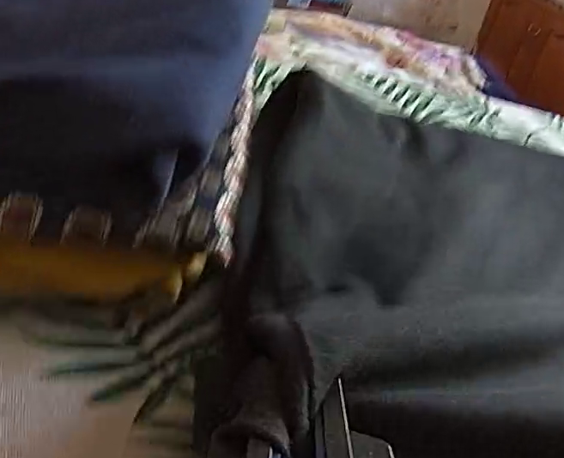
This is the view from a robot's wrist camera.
- Based on this photo, what's the distance between the spot at (x=82, y=441) and the spot at (x=178, y=351), in mm? Tell me briefly.
- Close to 50 mm.
- Guess how far the spot at (x=82, y=441) is from the lens. (in mm) Answer in a sentence.
- It's roughly 152 mm from the lens.
- Distance of the spot at (x=477, y=82) from the lens, in mm? Tell me briefly.
- Roughly 1329 mm from the viewpoint.
- Tell me if the spot at (x=178, y=351) is farther away than the spot at (x=157, y=118). Write 1 for yes and 0 for no.
- 1
- Which is the more faraway one, the spot at (x=360, y=456) or the spot at (x=186, y=16)? Answer in a sentence.
- My answer is the spot at (x=186, y=16).
- How far does the spot at (x=28, y=304) lie from the point of view of this shot, in mm? Tell me briefly.
- About 187 mm.
